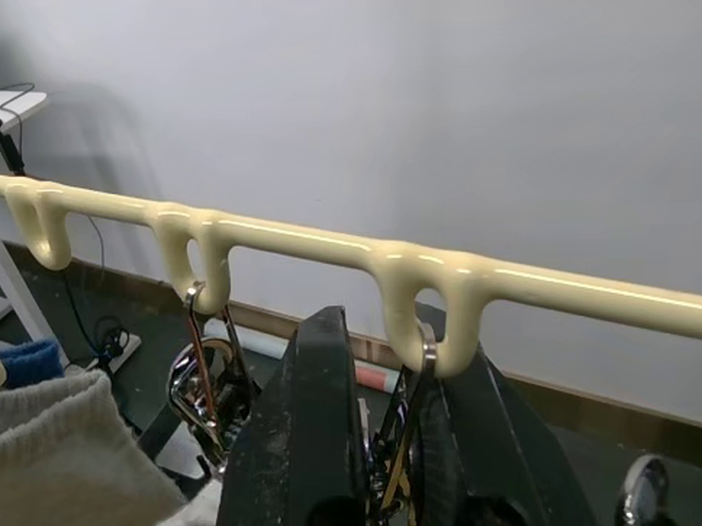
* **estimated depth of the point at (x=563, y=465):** 6.5 cm
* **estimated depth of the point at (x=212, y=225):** 8.8 cm
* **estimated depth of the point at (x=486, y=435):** 6.6 cm
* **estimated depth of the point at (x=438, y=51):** 79.0 cm
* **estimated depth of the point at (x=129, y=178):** 116.5 cm
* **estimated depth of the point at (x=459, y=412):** 6.9 cm
